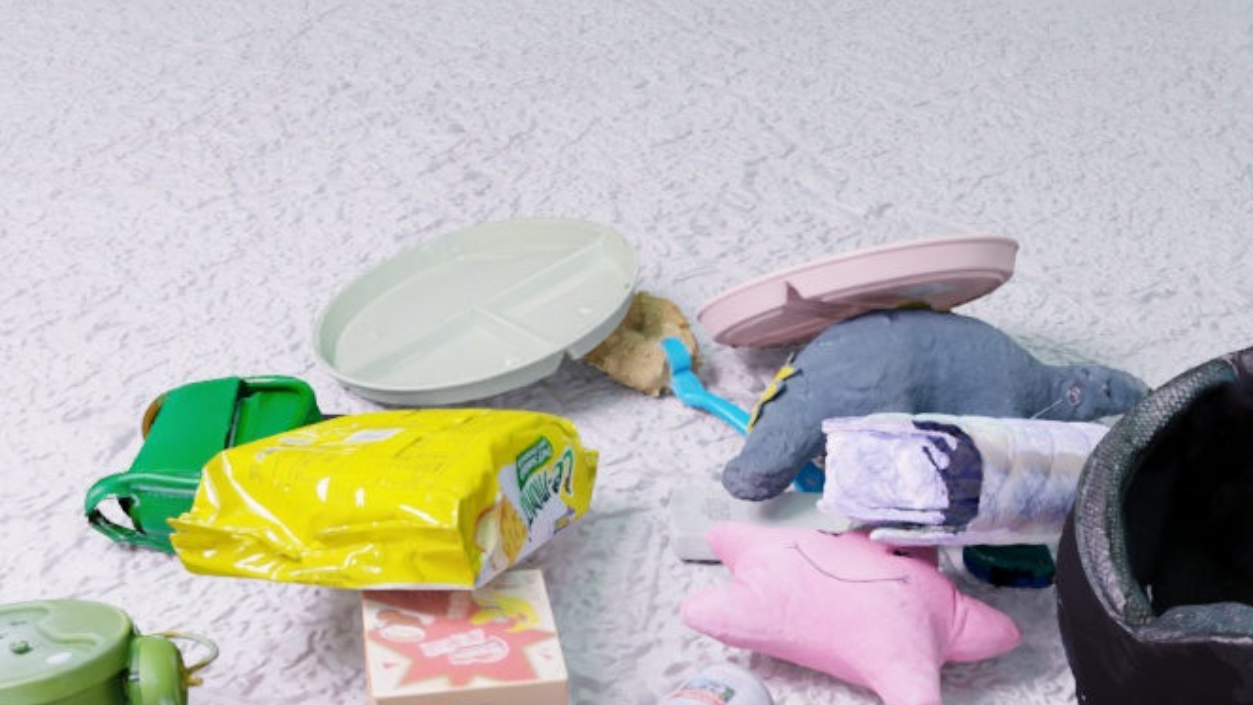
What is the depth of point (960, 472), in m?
1.089
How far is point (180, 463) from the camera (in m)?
0.983
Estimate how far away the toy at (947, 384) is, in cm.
114.9
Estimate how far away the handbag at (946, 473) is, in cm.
99.2
